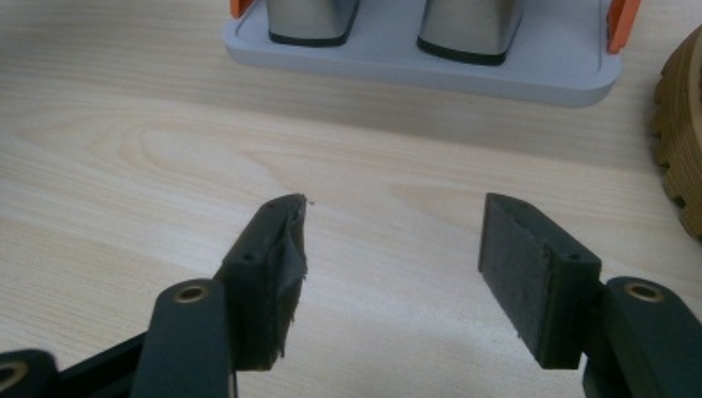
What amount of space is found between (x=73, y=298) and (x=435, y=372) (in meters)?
0.17

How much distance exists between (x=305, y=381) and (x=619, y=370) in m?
0.11

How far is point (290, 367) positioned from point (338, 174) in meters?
0.09

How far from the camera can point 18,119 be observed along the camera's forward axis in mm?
255

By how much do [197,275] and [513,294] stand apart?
0.14 metres

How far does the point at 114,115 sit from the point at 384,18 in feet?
0.60

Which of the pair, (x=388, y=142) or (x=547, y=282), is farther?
(x=388, y=142)

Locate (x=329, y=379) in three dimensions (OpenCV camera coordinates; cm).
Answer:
(-0.8, 6.9, 14.7)

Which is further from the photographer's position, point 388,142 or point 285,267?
point 388,142

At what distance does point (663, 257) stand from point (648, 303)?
12.2 cm

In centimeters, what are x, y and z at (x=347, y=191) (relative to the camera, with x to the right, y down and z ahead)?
(-0.2, -0.4, 19.2)

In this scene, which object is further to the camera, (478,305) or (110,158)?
(110,158)

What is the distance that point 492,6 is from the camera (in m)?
0.18

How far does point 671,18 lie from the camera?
229mm

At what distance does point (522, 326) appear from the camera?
8.2 cm

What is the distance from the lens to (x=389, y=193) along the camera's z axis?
18.8cm

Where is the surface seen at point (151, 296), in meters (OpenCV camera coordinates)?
(-0.091, 0.044, 0.176)

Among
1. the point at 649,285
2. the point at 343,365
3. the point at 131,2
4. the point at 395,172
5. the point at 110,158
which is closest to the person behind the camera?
the point at 649,285

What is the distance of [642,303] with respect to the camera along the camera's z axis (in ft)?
0.20

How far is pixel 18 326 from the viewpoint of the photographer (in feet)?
0.58

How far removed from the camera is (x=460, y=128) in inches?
8.04

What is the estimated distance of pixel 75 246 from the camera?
0.20 m

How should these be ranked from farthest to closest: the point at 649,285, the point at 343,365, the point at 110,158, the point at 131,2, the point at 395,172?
the point at 131,2
the point at 110,158
the point at 395,172
the point at 343,365
the point at 649,285
